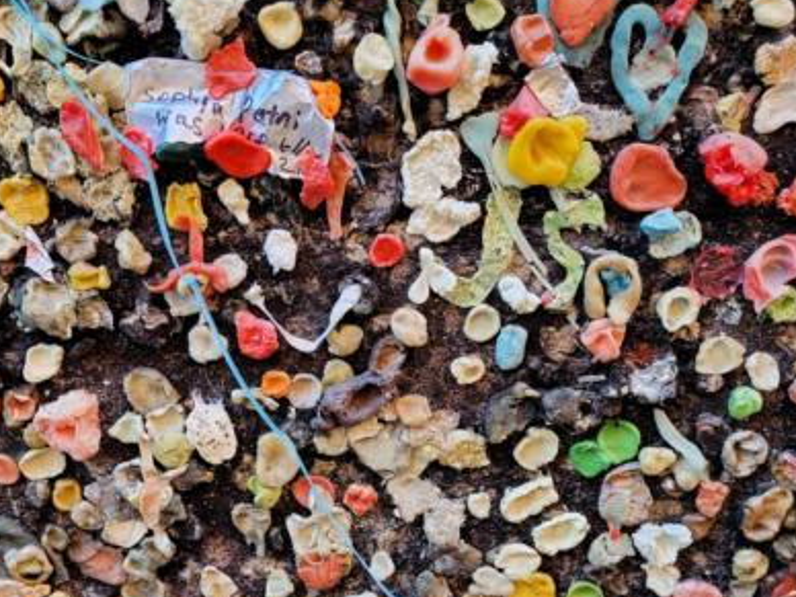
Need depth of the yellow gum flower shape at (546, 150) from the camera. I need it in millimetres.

roughly 694 millimetres

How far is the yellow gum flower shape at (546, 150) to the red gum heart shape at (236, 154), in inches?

roughly 5.2 inches

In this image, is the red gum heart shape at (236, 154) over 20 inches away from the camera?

yes

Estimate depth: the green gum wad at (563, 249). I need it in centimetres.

roughly 70.7 centimetres

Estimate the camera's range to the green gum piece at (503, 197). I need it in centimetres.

roughly 70.6 centimetres

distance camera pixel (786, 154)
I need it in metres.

roughly 0.694 metres

